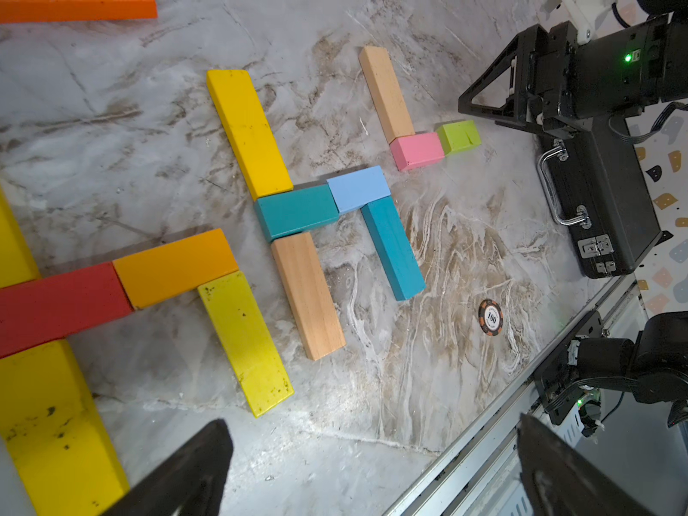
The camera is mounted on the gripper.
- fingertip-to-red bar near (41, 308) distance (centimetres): 17.8
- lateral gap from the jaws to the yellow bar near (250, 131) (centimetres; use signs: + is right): -9.1
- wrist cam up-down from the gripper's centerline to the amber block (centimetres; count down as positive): -0.9
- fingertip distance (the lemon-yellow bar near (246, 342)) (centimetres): 12.9
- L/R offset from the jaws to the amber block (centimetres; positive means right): -12.1
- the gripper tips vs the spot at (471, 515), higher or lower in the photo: higher
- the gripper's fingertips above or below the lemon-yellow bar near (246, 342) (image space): below
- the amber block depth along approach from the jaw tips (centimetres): 9.8
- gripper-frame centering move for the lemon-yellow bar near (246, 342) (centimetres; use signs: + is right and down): -8.4, 4.0
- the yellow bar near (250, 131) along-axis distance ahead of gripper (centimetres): 17.3
